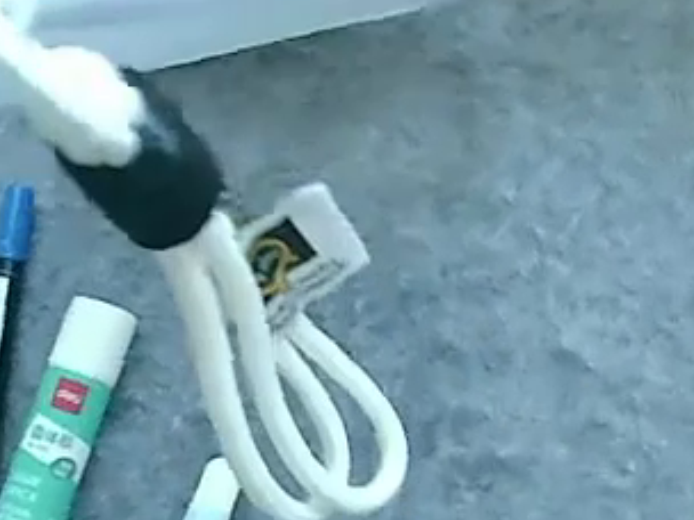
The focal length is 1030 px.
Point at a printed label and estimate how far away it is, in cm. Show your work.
Position in the image: (51, 459)
Edges: (21, 444), (86, 467)
Apparent span = √((86 − 21)² + (467 − 444)²) = 69 px
Physical span ≈ 1.9 cm
Distance = focal length × physical span / apparent span = 1030 × 1.9 / 69 = 28.4 cm
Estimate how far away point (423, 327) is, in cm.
29.3
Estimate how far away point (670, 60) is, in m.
0.300
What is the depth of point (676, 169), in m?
0.290
